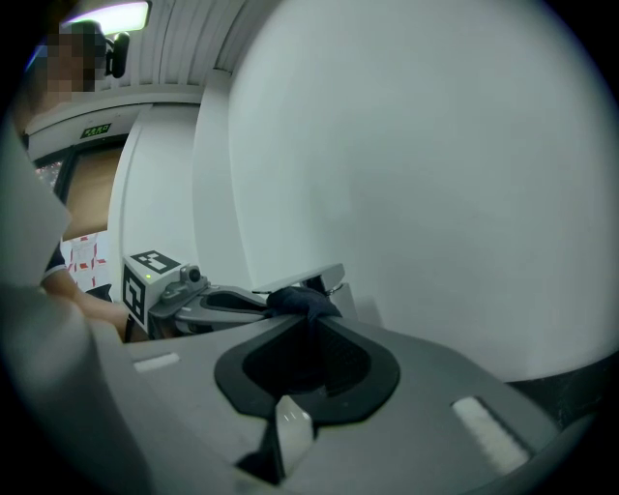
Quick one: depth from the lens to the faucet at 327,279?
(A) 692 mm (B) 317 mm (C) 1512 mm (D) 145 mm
D
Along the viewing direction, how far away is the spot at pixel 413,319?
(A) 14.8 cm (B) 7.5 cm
A
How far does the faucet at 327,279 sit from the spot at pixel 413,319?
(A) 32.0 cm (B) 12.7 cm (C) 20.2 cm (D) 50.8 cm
B
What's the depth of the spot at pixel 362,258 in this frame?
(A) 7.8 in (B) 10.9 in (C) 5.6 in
A
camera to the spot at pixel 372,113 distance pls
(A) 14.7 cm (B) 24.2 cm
A
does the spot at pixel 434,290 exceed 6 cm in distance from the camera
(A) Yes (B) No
A
